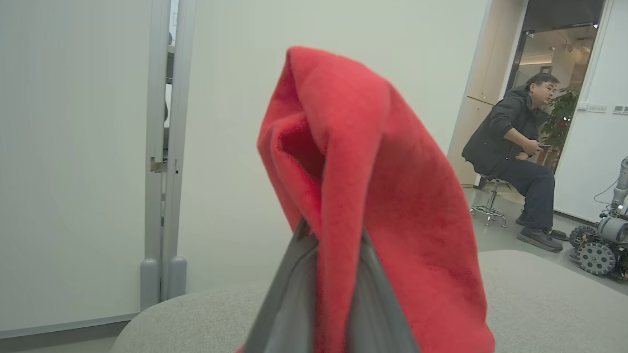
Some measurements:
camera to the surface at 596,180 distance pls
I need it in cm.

264.0 cm

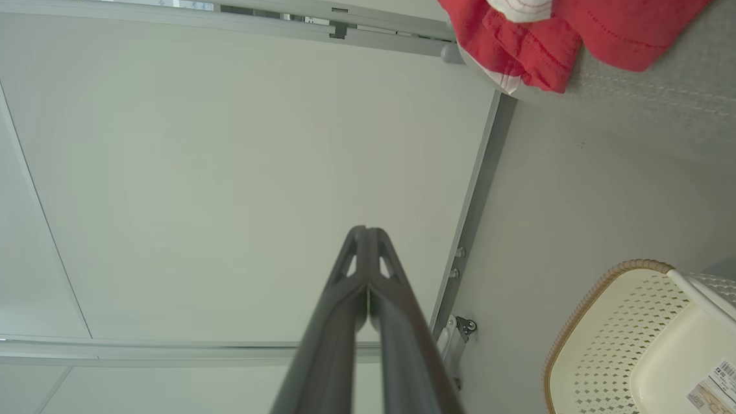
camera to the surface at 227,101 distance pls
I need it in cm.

75.3 cm

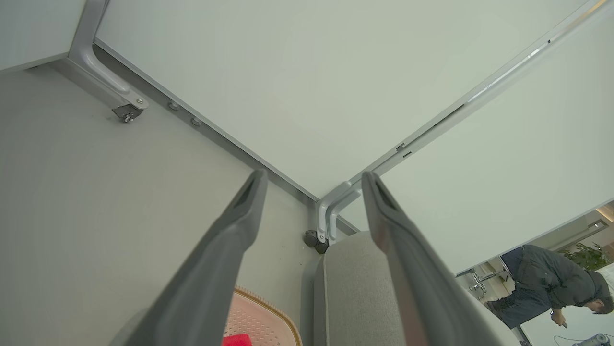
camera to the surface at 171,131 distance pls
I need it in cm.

77.2 cm

